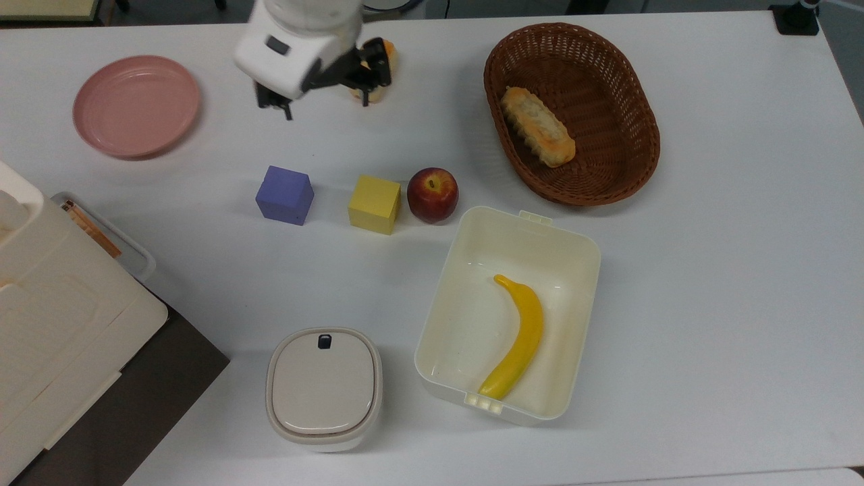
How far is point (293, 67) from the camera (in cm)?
52.2
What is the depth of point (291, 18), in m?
0.503
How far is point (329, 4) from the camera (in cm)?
49.2
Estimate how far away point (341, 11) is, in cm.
50.7
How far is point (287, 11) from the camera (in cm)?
49.8
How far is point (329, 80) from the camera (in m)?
0.607
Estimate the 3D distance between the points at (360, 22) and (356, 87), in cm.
12.4
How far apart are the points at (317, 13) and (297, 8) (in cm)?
1.7
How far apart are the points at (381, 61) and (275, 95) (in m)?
0.128
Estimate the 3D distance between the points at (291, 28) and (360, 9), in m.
0.065
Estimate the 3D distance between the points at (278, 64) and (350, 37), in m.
0.073
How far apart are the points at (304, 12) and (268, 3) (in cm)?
3.6
